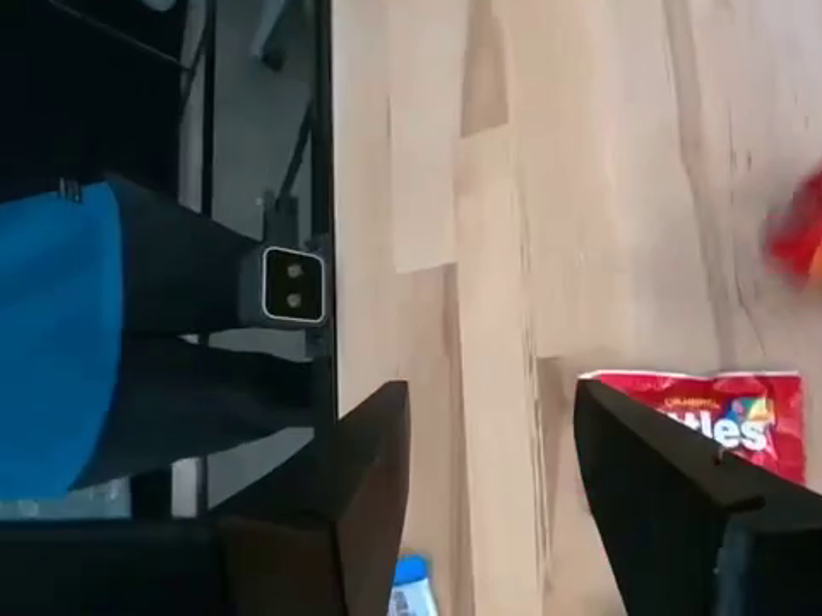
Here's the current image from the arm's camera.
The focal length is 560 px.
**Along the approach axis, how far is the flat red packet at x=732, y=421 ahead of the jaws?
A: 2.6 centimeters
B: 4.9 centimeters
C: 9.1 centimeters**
C

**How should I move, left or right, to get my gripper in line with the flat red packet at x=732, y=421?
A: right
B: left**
A

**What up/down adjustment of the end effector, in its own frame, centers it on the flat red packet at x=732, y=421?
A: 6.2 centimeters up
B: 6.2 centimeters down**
B

